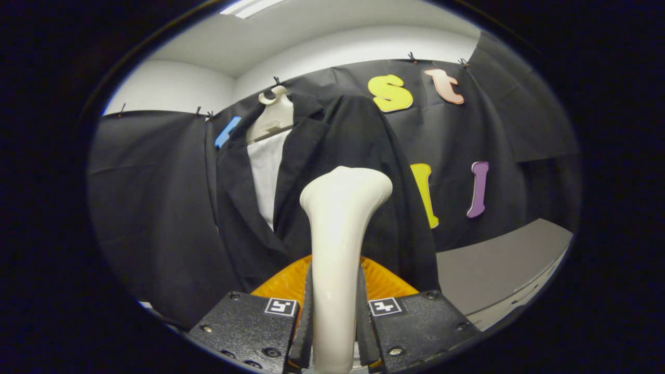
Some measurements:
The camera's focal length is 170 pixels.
The distance separating the white shirt at [266, 171] and the black jacket at [332, 150] is roughly 12.6 centimetres.
The distance separating pixel [353, 110] and pixel [460, 244] is roughly 80.0 centimetres.
The distance separating pixel [320, 225] and the white dummy at [273, 117] is roughly 28.8 centimetres.
The distance separating the white garment steamer at [337, 249] and pixel [247, 211] is roughly 20.1 centimetres.
The distance separating pixel [265, 225] and pixel [256, 149] is roughly 16.1 centimetres.
In this image, the depth of the white dummy at [273, 117] is roughly 29.4 centimetres.
